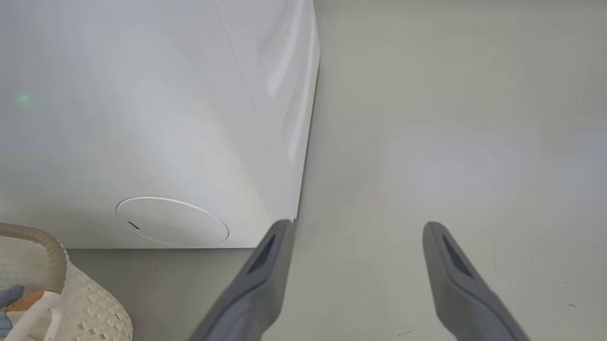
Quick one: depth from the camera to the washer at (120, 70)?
Its depth is about 192 millimeters.
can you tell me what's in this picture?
a white appliance stands on a plain grey floor with part of a light-coloured basket in the lower left corner, and two grey gripper fingers reach in from the bottom.
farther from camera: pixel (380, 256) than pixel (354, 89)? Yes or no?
No.
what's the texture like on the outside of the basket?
it has a bumpy, woven-looking pattern.
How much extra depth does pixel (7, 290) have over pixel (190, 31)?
by 193 millimeters
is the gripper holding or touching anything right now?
no, its fingers are open with nothing between them.
